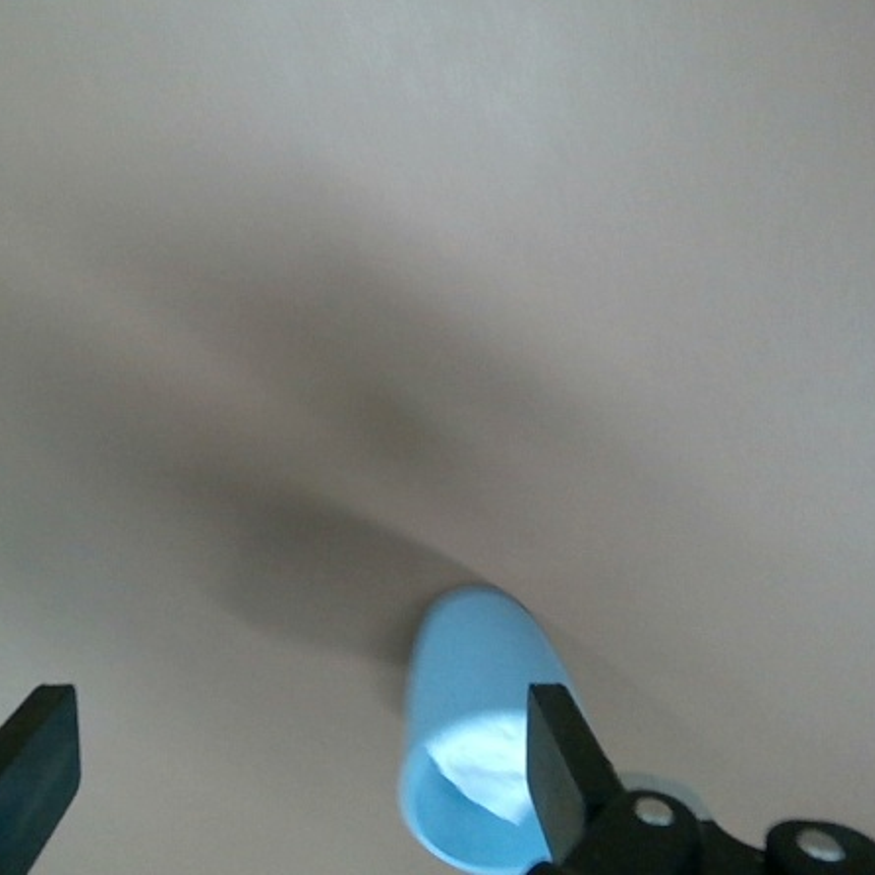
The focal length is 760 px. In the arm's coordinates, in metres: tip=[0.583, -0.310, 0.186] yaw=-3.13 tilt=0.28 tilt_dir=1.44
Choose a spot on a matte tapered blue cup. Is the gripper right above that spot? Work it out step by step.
Matte tapered blue cup: at (478, 657)
Spot straight below the gripper: (344, 399)
Gap right in the picture ≈ 0.055 m
Gap up in the picture ≈ -0.087 m
Picture right, in the arm's axes = (cos(yaw), sin(yaw)) = (cos(-3.13), sin(-3.13)) = (-1.000, -0.012)
Picture up, in the arm's axes = (-sin(yaw), cos(yaw)) = (0.012, -1.000)
Move = gap right × picture right + gap up × picture up = 0.055 × (-1.000, -0.012) + (-0.087) × (0.012, -1.000) = (-0.056, 0.086) m
Goal = tip + move = (0.583, -0.310) + (-0.056, 0.086) = (0.527, -0.224) m
Length of the move = √((-0.056)² + 0.086²) = 0.103 m
Lined up (within 0.02 m)? 0.103 ≥ 0.02, so no
